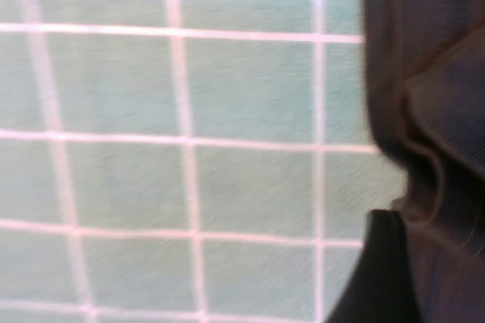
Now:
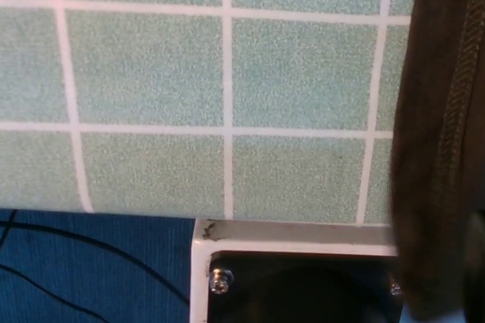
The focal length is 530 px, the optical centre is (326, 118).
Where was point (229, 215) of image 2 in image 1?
out of view
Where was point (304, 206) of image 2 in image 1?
out of view
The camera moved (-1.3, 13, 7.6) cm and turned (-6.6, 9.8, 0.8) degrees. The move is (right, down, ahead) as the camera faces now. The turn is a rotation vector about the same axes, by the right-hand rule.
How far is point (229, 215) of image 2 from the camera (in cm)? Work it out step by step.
In image 1: out of view, so can't triangulate
Depth ≈ 19.5 cm
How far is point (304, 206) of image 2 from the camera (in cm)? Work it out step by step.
In image 1: out of view, so can't triangulate
Depth ≈ 19.6 cm
